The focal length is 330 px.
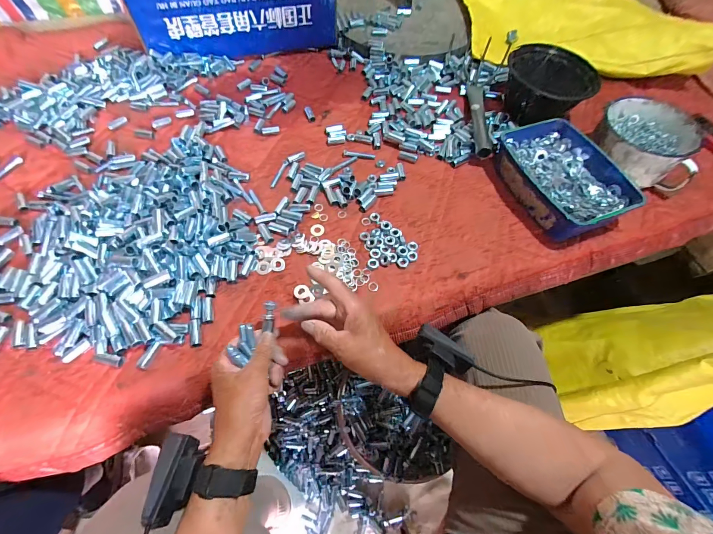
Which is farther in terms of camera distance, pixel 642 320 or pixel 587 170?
pixel 642 320

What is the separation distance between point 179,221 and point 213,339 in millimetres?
180

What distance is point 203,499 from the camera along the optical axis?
30.2 cm

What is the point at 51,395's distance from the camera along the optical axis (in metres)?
0.39

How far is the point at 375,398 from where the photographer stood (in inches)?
23.54

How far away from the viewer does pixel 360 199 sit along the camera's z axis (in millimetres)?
551

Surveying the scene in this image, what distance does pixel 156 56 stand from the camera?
663 mm

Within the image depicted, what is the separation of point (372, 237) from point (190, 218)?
0.27 m

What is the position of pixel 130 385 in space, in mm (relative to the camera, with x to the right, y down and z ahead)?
(-276, 145, 407)

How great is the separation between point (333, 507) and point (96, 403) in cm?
57.7

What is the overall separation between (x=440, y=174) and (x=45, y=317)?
61.5 cm

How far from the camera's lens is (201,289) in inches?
18.01

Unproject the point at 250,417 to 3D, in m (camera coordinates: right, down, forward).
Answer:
(-0.107, 0.153, 0.337)

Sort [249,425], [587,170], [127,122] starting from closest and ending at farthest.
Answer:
[249,425]
[587,170]
[127,122]

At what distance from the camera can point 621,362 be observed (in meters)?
0.70

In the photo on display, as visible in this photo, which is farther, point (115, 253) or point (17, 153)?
point (17, 153)

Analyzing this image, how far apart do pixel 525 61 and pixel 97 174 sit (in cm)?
80.3

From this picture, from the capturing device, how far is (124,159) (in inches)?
22.53

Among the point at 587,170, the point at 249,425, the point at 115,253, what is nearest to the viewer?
the point at 249,425

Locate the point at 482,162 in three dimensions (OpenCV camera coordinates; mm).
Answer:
(232, -193, 614)

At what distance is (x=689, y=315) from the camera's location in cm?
66.9

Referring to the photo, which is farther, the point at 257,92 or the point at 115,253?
the point at 257,92

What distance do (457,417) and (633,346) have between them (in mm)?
564
